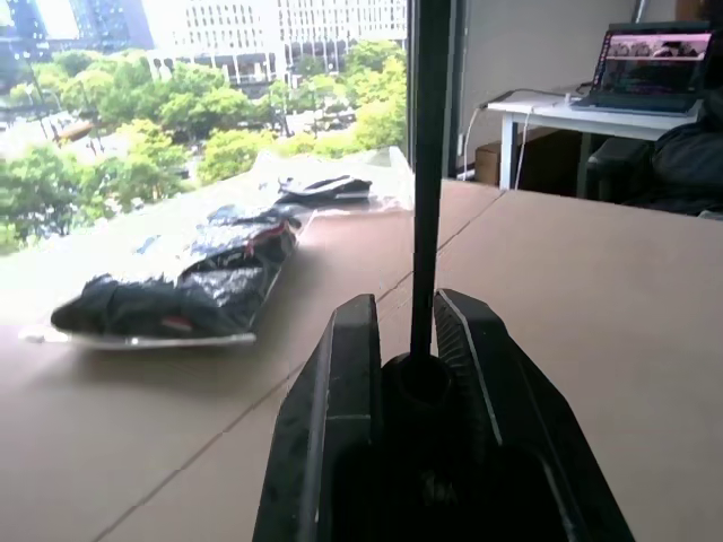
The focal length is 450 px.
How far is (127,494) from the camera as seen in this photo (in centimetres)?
21.4

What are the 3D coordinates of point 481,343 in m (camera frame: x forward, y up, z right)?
(0.073, -0.011, 0.020)

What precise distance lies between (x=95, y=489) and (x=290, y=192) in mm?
315

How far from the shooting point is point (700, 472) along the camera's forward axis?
0.211m

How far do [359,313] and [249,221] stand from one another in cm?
31.1

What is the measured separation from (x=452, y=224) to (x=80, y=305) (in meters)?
0.350

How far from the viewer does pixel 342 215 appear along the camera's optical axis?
20.74 inches

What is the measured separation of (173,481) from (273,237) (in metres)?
0.192

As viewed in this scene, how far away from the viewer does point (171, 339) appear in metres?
0.283

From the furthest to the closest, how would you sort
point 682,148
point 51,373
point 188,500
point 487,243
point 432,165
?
point 682,148 → point 487,243 → point 51,373 → point 188,500 → point 432,165

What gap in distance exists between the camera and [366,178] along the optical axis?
22.82 inches

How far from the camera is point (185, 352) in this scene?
0.309 meters

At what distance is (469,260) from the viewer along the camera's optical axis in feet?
1.344

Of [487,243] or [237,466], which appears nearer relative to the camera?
[237,466]

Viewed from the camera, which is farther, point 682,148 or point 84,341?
point 682,148

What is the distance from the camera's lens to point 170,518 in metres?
0.204

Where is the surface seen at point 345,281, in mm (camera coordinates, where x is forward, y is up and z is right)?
(385, -6, -14)
